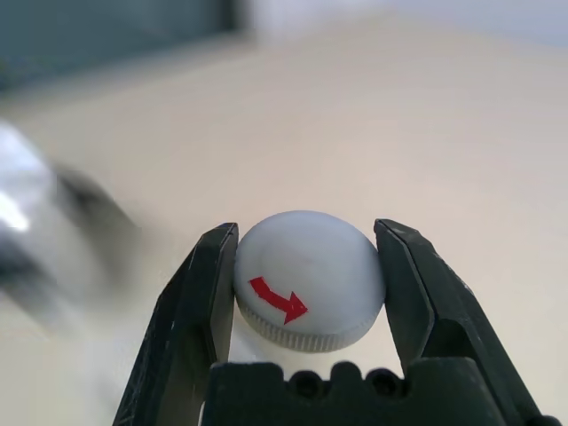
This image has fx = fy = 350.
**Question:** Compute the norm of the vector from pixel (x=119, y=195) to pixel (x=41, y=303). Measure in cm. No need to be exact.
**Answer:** Best guess: 16 cm.

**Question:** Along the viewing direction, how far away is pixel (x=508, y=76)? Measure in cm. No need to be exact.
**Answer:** Estimated at 67 cm.

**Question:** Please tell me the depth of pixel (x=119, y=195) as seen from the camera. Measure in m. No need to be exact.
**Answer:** Its depth is about 0.45 m.

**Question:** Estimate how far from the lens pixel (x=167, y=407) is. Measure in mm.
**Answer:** I'd estimate 63 mm.

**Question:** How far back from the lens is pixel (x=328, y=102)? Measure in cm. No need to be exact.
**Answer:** About 63 cm from the camera.

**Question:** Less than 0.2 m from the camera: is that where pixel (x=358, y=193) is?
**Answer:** no

